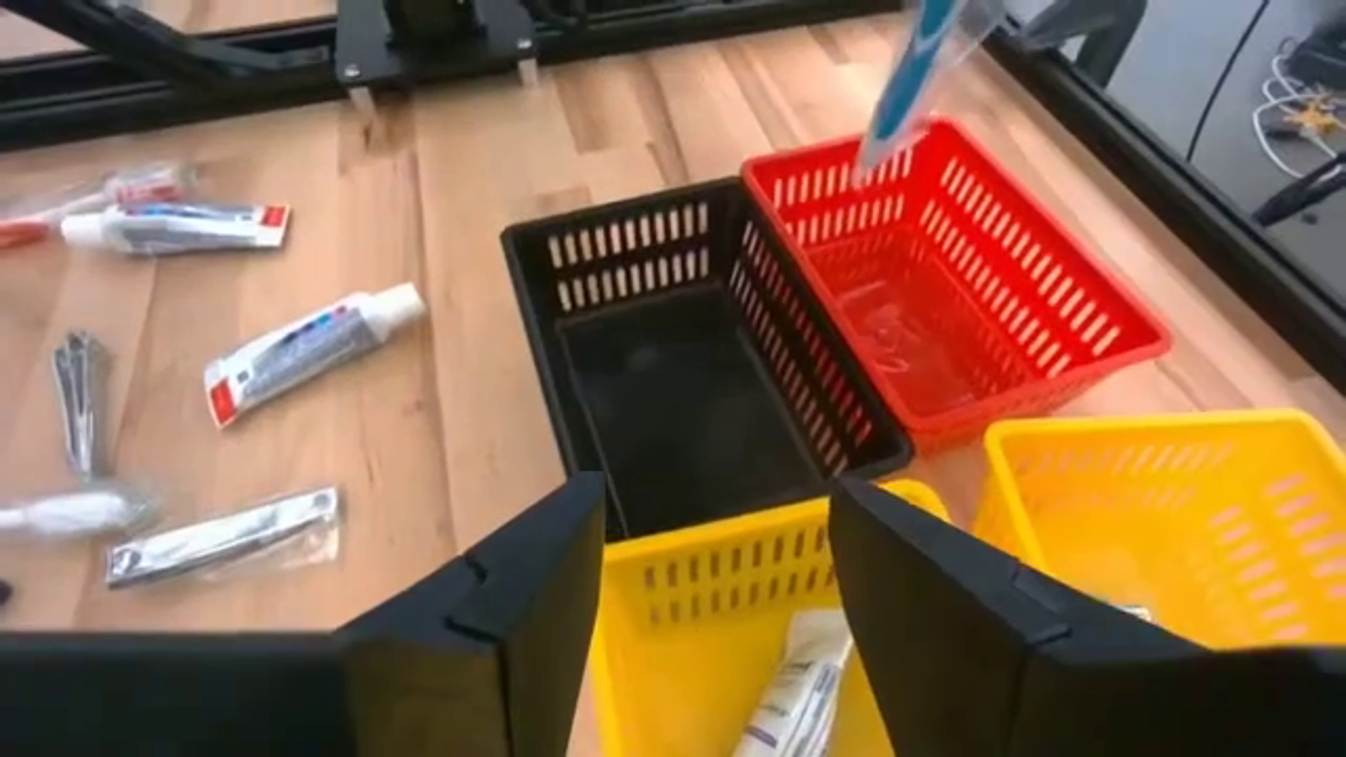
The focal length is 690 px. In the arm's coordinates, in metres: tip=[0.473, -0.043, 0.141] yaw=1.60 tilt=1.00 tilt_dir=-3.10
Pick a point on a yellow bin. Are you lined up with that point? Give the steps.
Yellow bin: pixel (735, 629)
Where the gripper would land if lowered straight down: (710, 703)
Gap right in the image ≈ 0.010 m
Gap up in the image ≈ 0.024 m
Image right, in the arm's axes = (cos(yaw), sin(yaw)) = (cos(1.60), sin(1.60)) = (-0.029, 1.000)
Image up, in the arm's axes = (-sin(yaw), cos(yaw)) = (-1.000, -0.029)
Move = gap right × image right + gap up × image up = 0.010 × (-0.029, 1.000) + 0.024 × (-1.000, -0.029) = (-0.024, 0.009) m
New position = tip + move = (0.473, -0.043) + (-0.024, 0.009) = (0.449, -0.034) m
Length of the move = √((-0.024)² + 0.009²) = 0.026 m
Lined up (within 0.02 m)? 0.026 ≥ 0.02, so no
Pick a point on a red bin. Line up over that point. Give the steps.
Red bin: pixel (957, 274)
Where the gripper would land if lowered straight down: (710, 703)
Gap right in the image ≈ 0.129 m
Gap up in the image ≈ 0.192 m
Image right, in the arm's axes = (cos(yaw), sin(yaw)) = (cos(1.60), sin(1.60)) = (-0.029, 1.000)
Image up, in the arm's axes = (-sin(yaw), cos(yaw)) = (-1.000, -0.029)
Move = gap right × image right + gap up × image up = 0.129 × (-0.029, 1.000) + 0.192 × (-1.000, -0.029) = (-0.196, 0.123) m
New position = tip + move = (0.473, -0.043) + (-0.196, 0.123) = (0.277, 0.080) m
Length of the move = √((-0.196)² + 0.123²) = 0.231 m
Lined up before the move (within 0.02 m)? 0.231 ≥ 0.02, so no
